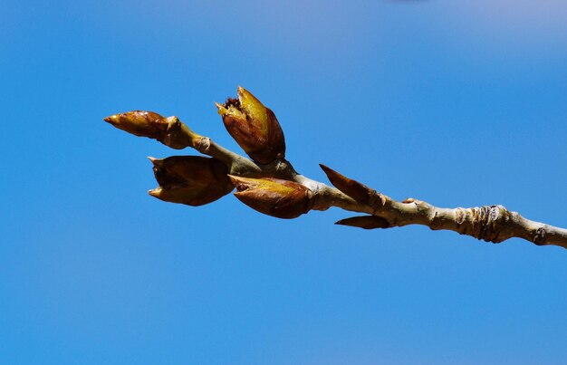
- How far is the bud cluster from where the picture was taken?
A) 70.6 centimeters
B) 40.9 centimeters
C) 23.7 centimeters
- C) 23.7 centimeters
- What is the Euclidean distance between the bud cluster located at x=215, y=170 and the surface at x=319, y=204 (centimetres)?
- 2.5 centimeters
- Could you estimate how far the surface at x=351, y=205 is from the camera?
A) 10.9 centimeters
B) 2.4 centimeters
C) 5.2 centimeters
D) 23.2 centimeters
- D) 23.2 centimeters
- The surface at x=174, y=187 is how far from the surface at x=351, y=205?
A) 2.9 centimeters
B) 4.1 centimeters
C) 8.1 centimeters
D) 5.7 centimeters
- B) 4.1 centimeters
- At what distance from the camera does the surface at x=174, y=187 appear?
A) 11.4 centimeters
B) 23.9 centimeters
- B) 23.9 centimeters
